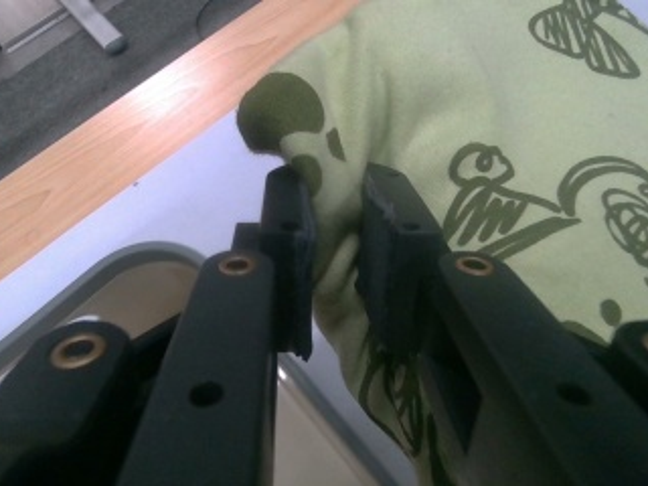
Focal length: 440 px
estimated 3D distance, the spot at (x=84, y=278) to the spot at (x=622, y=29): 22.0 centimeters
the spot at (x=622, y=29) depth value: 15.3 centimeters
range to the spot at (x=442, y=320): 8.0 centimeters
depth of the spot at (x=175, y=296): 21.5 centimeters
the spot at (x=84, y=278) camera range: 17.6 centimeters
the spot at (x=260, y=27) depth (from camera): 38.5 centimeters
